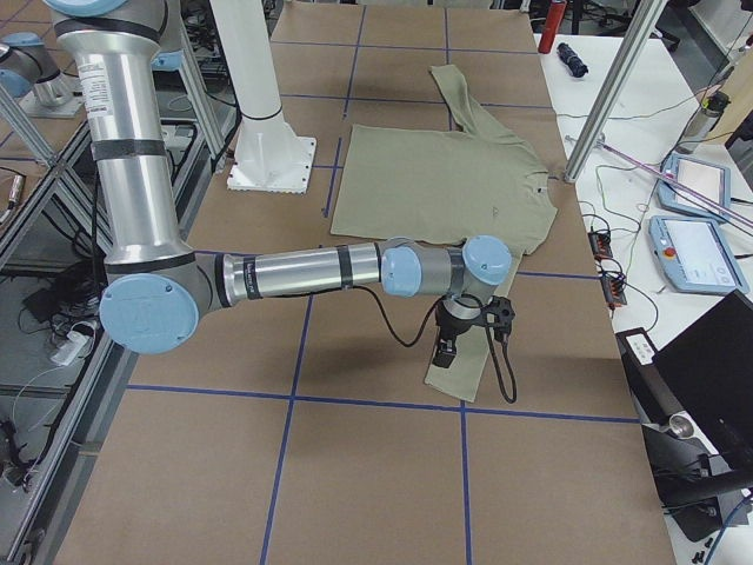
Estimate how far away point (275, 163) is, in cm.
141.0
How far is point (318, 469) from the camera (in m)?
0.934
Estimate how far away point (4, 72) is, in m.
1.445
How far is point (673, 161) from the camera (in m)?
1.622
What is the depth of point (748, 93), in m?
1.538
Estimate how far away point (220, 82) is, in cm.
117.4
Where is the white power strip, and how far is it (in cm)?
(65, 354), 184.1 cm
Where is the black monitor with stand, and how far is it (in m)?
(693, 399), 0.926 m
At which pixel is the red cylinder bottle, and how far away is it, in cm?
(553, 19), 197.9 cm
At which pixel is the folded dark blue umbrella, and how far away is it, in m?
(577, 66), 1.970 m
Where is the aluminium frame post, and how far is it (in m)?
(571, 167), 1.381 m
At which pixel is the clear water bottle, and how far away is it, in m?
(710, 111), 1.551 m
